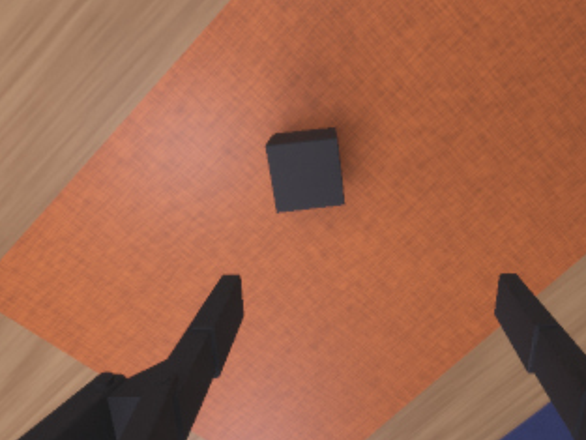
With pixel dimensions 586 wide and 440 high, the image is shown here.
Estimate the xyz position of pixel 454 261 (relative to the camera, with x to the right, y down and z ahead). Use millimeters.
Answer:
(126, 31, 300)

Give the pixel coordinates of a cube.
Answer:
(306, 169)

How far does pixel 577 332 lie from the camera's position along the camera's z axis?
1.045 feet

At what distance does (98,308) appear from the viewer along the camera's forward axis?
334 mm

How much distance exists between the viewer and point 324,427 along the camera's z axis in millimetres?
367

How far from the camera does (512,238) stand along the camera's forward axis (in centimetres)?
29.0

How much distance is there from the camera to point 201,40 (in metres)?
0.257

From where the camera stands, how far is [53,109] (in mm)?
283

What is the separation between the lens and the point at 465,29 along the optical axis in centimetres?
23.9

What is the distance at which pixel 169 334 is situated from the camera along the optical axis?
13.36 inches
